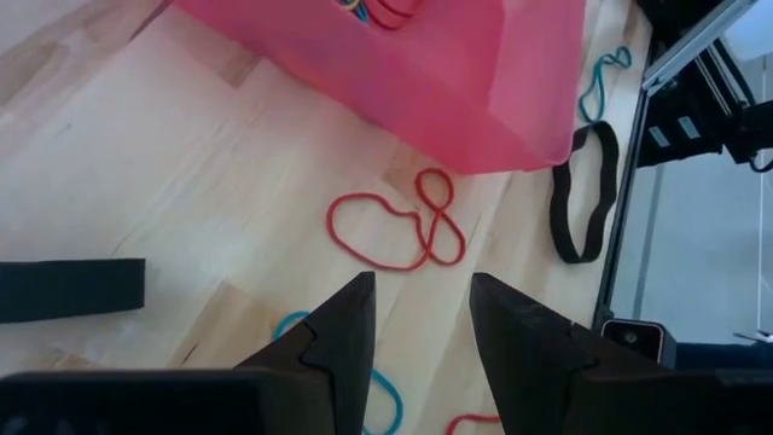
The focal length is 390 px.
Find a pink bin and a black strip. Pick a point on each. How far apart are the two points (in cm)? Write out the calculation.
Pink bin: at (463, 79), depth ~ 27.9 cm
Black strip: at (50, 289), depth ~ 12.8 cm
Offset in the image plane ~ 20.7 cm
Depth offset = 27.9 - 12.8 = 15.1 cm
Distance = sqrt(offset in the image plane**2 + depth offset**2) = sqrt(20.7**2 + 15.1**2) = 25.6 cm
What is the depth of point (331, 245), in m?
0.206
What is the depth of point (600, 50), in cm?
40.3
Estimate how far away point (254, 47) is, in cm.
19.4
